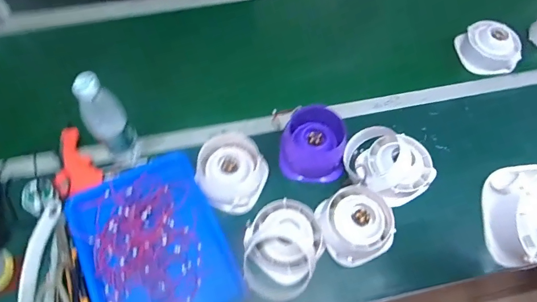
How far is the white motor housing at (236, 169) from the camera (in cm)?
70.9
